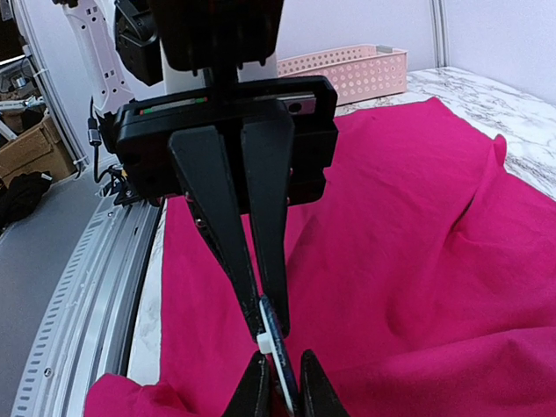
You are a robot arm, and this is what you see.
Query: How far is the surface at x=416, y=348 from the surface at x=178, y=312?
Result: roughly 17.8 cm
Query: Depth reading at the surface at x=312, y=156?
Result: roughly 14.7 cm
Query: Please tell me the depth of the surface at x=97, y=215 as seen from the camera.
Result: roughly 44.5 cm
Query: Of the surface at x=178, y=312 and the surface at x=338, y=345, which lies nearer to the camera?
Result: the surface at x=338, y=345
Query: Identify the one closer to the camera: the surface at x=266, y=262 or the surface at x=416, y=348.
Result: the surface at x=266, y=262
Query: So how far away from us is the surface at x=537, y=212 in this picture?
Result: roughly 20.7 cm
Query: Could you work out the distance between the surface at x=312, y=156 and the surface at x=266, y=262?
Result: roughly 7.1 cm
